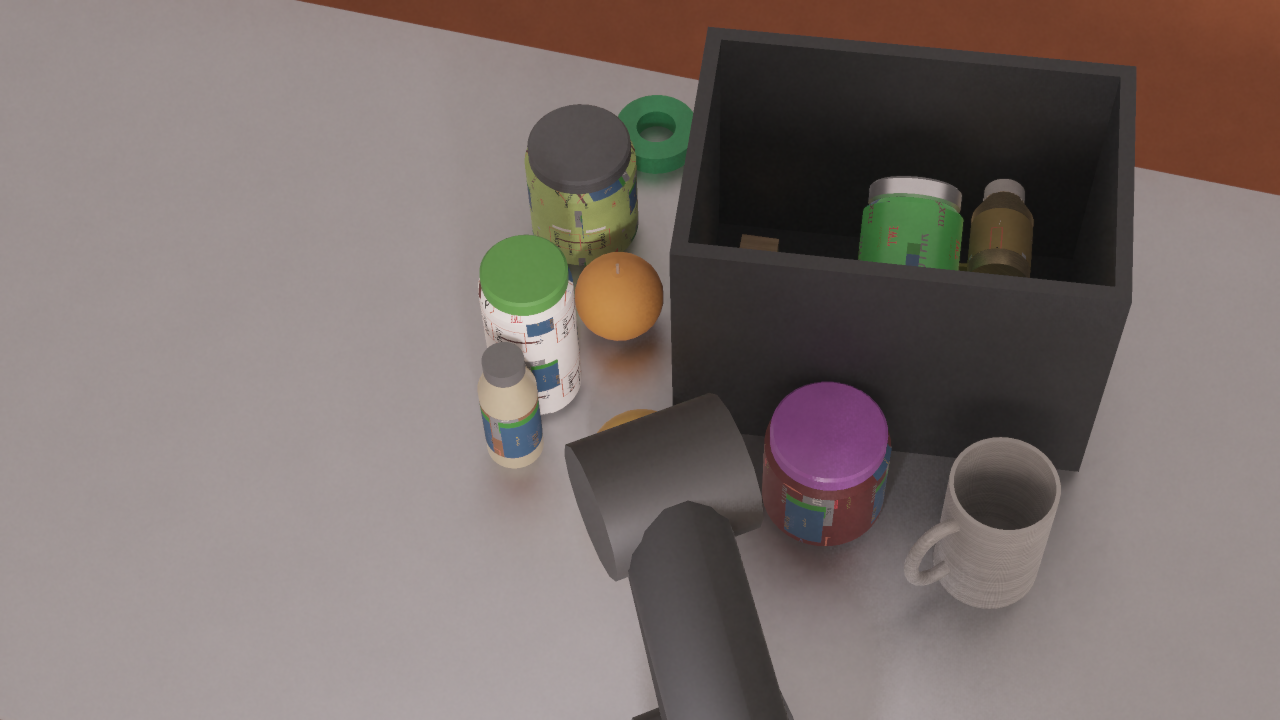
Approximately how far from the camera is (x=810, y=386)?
4.692 ft

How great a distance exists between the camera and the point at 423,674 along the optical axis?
1.42 m

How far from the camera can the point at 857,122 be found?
1494 mm

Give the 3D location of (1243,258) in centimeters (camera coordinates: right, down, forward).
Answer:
(47.2, -7.9, 159.5)

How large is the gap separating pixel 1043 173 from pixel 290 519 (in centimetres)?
61.0

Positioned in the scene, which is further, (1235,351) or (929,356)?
(1235,351)

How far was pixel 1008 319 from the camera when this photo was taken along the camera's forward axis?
1.35m

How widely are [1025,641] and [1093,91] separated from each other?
1.271ft

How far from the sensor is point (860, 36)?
204.6cm

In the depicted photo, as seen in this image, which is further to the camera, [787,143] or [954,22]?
[954,22]

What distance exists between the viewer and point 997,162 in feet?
4.95

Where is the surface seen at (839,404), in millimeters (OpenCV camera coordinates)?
(139, 31, 1422)

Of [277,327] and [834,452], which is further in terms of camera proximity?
[277,327]

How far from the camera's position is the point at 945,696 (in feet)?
4.60

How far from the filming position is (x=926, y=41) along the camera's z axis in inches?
79.76

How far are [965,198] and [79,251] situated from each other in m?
0.70

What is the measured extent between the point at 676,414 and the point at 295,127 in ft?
2.21

